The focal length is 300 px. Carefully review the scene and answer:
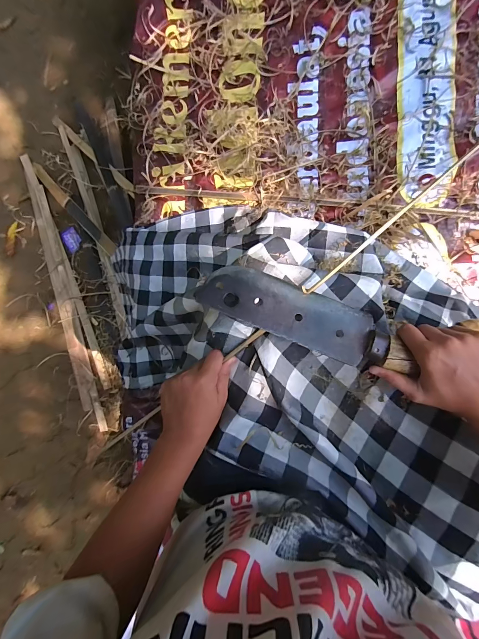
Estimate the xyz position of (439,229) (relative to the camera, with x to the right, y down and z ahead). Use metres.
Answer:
(0.369, -0.167, 0.526)

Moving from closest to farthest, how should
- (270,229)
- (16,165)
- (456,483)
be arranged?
1. (456,483)
2. (270,229)
3. (16,165)

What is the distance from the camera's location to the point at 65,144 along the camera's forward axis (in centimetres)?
99.8

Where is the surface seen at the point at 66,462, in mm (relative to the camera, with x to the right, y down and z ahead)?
(-645, 529, 1177)

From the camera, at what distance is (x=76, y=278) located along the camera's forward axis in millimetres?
1065

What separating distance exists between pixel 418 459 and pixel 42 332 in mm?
1198

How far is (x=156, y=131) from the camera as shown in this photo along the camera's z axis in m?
0.582

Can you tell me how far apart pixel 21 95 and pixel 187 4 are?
85.7 cm

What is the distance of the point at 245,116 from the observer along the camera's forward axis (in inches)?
20.89

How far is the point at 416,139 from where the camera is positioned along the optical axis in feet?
1.673

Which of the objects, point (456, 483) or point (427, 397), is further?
point (456, 483)

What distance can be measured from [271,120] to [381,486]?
24.21 inches

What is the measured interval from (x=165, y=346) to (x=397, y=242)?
46.5 cm

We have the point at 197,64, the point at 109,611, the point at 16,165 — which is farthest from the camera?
the point at 16,165

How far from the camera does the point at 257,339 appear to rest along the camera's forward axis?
0.392 m

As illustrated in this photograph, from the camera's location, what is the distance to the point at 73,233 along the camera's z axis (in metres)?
1.061

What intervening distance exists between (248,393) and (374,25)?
0.694 metres

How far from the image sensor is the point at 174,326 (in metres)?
0.513

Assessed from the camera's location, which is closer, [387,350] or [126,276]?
[387,350]

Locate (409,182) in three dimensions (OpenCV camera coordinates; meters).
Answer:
(0.299, -0.242, 0.498)

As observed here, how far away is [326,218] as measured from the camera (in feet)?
1.777

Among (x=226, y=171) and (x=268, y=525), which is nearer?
(x=268, y=525)

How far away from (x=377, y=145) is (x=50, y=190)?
1.024 m
